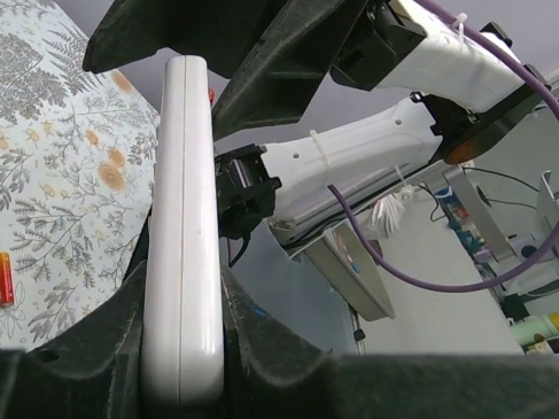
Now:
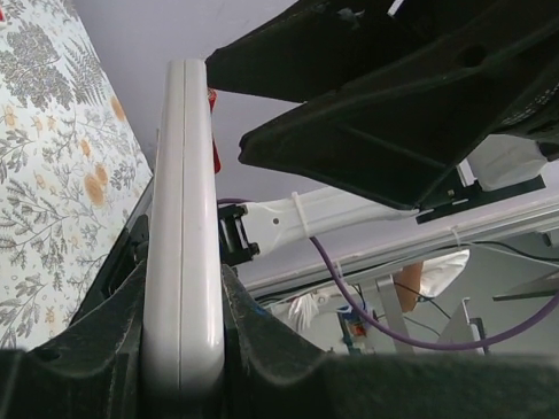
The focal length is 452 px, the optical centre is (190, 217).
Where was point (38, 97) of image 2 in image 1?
[27, 107]
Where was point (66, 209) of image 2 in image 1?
[82, 207]
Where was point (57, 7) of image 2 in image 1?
[28, 4]
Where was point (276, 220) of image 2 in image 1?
[296, 155]
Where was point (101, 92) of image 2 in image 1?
hidden
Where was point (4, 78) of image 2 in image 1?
out of view
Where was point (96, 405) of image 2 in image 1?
on the gripper
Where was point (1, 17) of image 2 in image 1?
out of view
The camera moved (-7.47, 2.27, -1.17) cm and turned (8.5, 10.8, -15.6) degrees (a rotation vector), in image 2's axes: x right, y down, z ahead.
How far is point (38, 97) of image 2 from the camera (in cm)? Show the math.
Same point in image 1: (27, 107)
Lens distortion: small
Without the rotation = (27, 107) rotated by (-8.5, -10.8, 15.6) degrees = (-39, 116)
Disparity in x = -39 - 38 = -77 px
Pixels from centre = -39 - 190 = -229 px
Depth = (focal length * move right - pixels from centre * move ahead) / disparity = (452 * (-7.47) - (-229) * (-1.17)) / (-77) = (-3376.44 - 267.93) / (-77) = -3644.37 / (-77) = 47.3 cm
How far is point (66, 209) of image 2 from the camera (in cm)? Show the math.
Same point in image 1: (82, 207)
Lens distortion: small
Without the rotation = (82, 207) rotated by (-8.5, -10.8, 15.6) degrees = (-15, 232)
Disparity in x = -15 - 66 = -81 px
Pixels from centre = -15 - 190 = -205 px
Depth = (focal length * move right - pixels from centre * move ahead) / disparity = (452 * (-7.47) - (-205) * (-1.17)) / (-81) = (-3376.44 - 239.85) / (-81) = -3616.29 / (-81) = 44.6 cm
